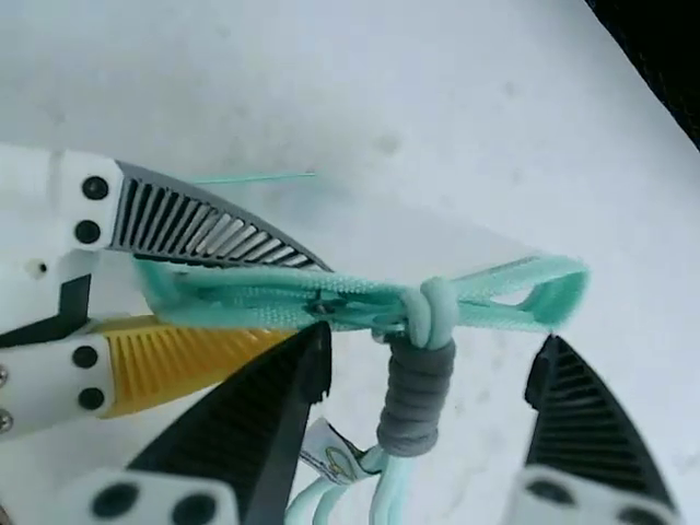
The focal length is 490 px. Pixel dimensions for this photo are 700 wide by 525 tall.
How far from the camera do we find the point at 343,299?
0.139 m

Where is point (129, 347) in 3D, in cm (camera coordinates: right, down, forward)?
(-5.8, 2.1, 12.5)

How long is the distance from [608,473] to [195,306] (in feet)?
0.343

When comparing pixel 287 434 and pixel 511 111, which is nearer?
pixel 287 434

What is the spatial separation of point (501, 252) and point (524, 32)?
0.185 meters

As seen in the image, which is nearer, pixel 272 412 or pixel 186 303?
pixel 272 412

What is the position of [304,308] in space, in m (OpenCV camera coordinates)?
(-0.015, 0.013, 0.137)

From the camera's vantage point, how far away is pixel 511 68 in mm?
389

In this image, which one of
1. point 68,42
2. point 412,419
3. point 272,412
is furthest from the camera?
point 68,42

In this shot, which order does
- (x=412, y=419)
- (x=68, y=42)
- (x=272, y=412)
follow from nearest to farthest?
(x=272, y=412)
(x=412, y=419)
(x=68, y=42)

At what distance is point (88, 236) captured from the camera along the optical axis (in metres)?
0.114

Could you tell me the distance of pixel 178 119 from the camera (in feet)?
1.053

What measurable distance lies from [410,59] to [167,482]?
0.349 m

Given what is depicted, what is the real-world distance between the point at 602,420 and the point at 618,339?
33.4cm

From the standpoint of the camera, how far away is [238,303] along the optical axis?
137mm

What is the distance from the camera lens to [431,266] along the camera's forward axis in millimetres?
344

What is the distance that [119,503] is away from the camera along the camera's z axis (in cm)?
7.1

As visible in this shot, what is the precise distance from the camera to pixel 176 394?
13.2 centimetres

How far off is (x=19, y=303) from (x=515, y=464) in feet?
1.067

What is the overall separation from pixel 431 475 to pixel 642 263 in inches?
9.66

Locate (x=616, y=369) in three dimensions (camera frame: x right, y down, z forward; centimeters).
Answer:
(20.1, 8.3, 38.8)

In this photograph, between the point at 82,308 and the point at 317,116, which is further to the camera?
the point at 317,116

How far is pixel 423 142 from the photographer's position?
0.357 m
